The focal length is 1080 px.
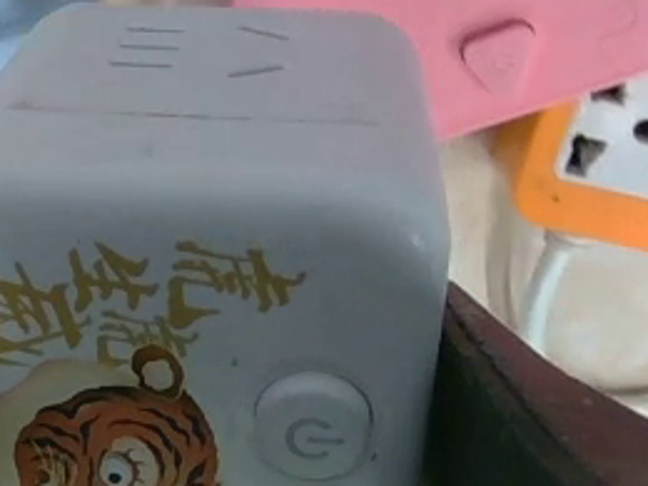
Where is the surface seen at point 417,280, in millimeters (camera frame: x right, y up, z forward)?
(9, -4, 111)

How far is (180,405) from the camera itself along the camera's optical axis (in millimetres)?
117

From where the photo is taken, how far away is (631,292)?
0.348 m

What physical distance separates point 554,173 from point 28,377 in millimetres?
180

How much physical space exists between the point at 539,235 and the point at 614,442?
0.230 meters

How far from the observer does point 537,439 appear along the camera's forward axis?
98 mm

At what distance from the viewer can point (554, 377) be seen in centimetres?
11.3

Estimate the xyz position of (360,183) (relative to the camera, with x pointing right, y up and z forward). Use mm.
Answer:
(3, 6, 109)

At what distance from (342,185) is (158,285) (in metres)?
0.021

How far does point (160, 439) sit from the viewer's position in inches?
4.67

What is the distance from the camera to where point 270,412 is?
117 millimetres

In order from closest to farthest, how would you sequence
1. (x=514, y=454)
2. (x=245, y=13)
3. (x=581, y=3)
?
1. (x=514, y=454)
2. (x=245, y=13)
3. (x=581, y=3)

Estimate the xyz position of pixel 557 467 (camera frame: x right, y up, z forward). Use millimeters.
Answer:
(19, -18, 92)

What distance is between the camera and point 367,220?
0.355ft

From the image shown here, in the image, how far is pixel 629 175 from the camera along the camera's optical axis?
0.270 metres

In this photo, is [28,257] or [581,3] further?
[581,3]

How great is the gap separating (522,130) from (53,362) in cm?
18.2

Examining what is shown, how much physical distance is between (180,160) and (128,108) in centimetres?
1.4

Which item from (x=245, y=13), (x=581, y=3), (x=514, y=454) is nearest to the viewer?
(x=514, y=454)

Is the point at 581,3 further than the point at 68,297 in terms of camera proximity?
Yes

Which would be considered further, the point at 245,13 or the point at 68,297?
the point at 245,13

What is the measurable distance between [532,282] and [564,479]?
0.791 ft

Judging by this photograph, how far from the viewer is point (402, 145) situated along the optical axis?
0.384 ft
